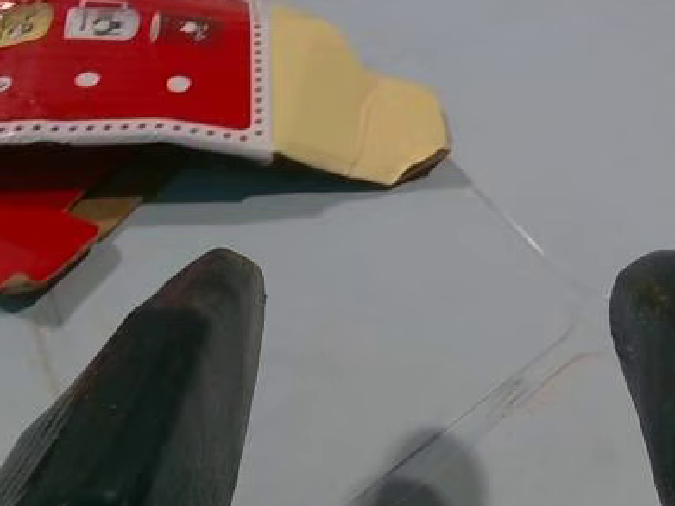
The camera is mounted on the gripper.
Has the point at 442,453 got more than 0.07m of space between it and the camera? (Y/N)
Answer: Y
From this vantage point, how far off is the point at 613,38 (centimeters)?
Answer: About 26.7cm
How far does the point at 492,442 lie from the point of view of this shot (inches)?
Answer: About 5.6in
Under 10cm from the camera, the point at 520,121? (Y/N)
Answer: N
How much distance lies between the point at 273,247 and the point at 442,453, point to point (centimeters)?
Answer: About 6.6cm
